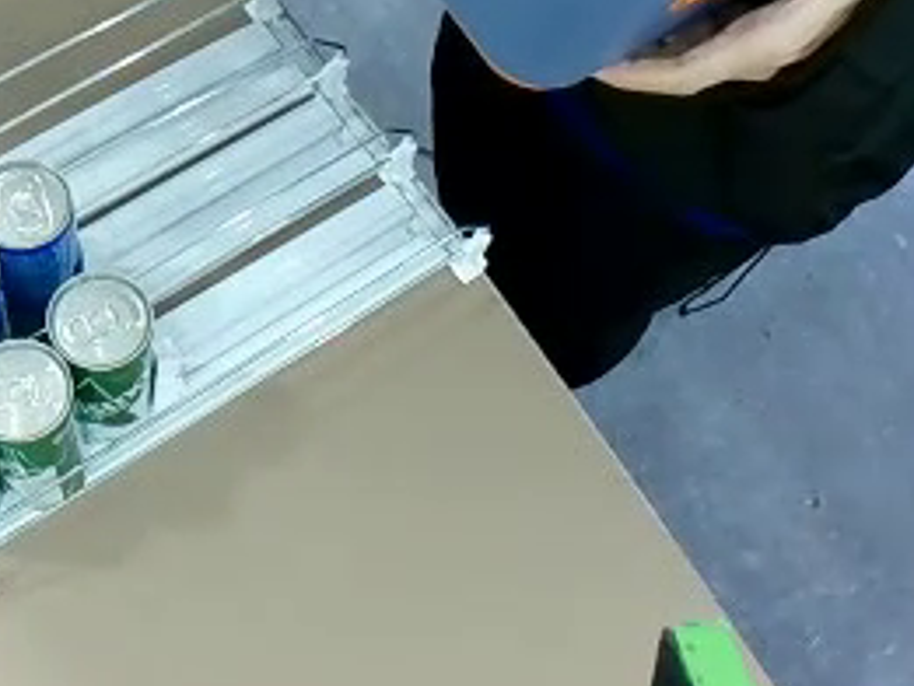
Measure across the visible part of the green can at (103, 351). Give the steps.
Actual size ≈ 4.4 cm
Endpoints: (66, 363), (153, 335)
Size in the image = √((153 - 66)² + (363 - 335)²) = 91 px
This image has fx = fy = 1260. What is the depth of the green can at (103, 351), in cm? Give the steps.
Depth = focal length × actual size / size in the image = 1260 × 4.4 / 91 = 60.9 cm
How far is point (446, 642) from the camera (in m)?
0.700
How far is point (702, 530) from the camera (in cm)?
170.5
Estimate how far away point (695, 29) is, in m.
0.540
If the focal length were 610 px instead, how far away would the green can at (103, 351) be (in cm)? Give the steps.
Depth = focal length × actual size / size in the image = 610 × 4.4 / 91 = 29.5 cm
